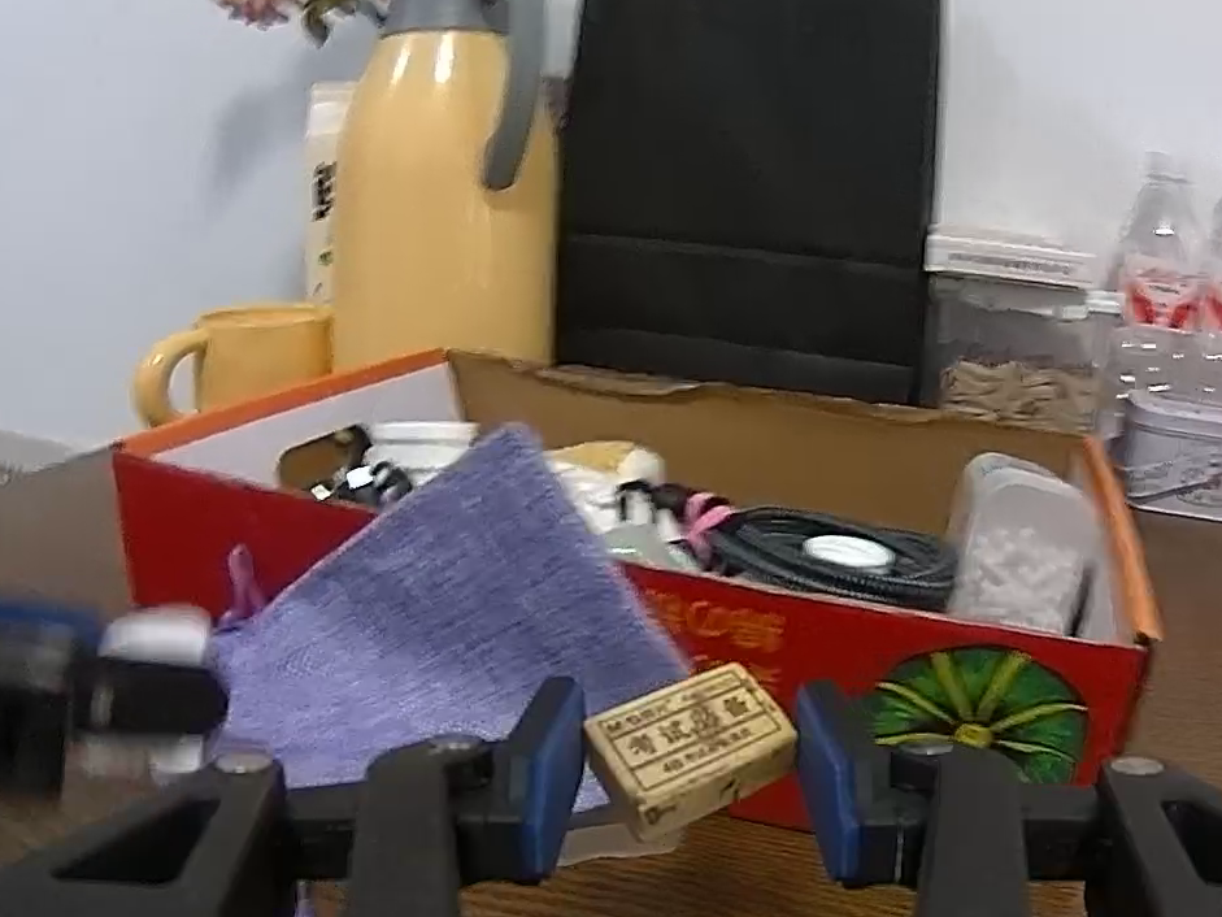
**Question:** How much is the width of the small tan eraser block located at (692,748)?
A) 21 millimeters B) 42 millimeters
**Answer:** A

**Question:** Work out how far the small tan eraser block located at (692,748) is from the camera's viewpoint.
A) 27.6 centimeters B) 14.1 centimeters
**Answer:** B

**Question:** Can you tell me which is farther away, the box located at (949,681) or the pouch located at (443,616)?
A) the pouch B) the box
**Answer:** A

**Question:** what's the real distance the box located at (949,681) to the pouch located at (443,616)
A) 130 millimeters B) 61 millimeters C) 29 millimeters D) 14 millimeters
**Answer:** A

